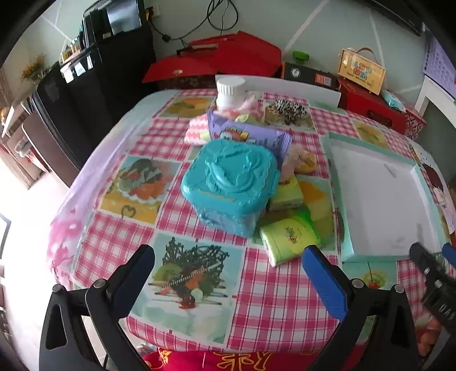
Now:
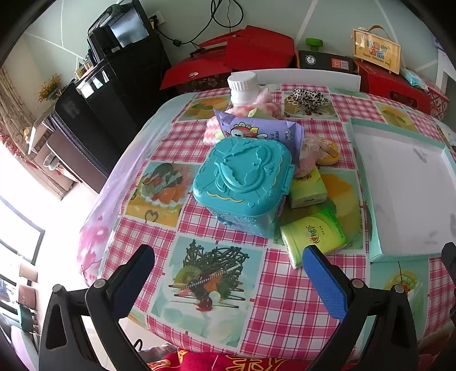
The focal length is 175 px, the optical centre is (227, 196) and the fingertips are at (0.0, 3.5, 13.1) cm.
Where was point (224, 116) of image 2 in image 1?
[216, 118]
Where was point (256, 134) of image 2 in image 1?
[245, 138]
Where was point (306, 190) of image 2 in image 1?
[284, 195]
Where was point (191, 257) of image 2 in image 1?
[171, 255]
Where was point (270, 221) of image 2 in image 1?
[253, 222]
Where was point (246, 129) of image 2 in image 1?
[236, 133]
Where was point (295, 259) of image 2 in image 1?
[275, 257]
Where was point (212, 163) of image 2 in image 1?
[202, 162]
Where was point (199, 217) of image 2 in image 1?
[178, 215]
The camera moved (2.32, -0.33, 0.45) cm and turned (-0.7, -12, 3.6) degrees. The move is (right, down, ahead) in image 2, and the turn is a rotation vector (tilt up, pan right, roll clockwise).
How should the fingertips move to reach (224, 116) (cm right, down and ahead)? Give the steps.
Same point in image 1: (216, 118)
Lens distortion: small
Without the rotation = (216, 118) rotated by (0.7, 12, -3.6) degrees = (248, 115)
Shift in x = 248 - 224 = 24 px
Pixels from centre = 248 - 227 = 21 px
Depth = (focal length * move right - pixels from centre * move ahead) / shift = (175 * 2.32 - 21 * 0.45) / 24 = (406 - 9.45) / 24 = 396.55 / 24 = 16.5 cm
Right of the camera: about -0.2 cm
Down from the camera: about -8.1 cm
Offset = (right, down, depth) - fingertips = (-0.2, -8.1, 16.5) - (0.0, 3.5, 13.1) = (-0.2, -11.6, 3.4) cm
Between the fingers? no
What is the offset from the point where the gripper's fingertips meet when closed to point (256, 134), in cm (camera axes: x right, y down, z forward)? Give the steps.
Same point in image 1: (245, 138)
Lens distortion: small
Without the rotation = (245, 138) rotated by (0.7, 12, -3.6) degrees = (280, 131)
Shift in x = 280 - 256 = 24 px
Pixels from centre = 280 - 227 = 53 px
Depth = (focal length * move right - pixels from centre * move ahead) / shift = (175 * 2.32 - 53 * 0.45) / 24 = (406 - 23.85) / 24 = 382.15 / 24 = 15.9 cm
Right of the camera: about 2.8 cm
Down from the camera: about -5.9 cm
Offset = (right, down, depth) - fingertips = (2.8, -5.9, 15.9) - (0.0, 3.5, 13.1) = (2.8, -9.4, 2.8) cm
Between the fingers? no
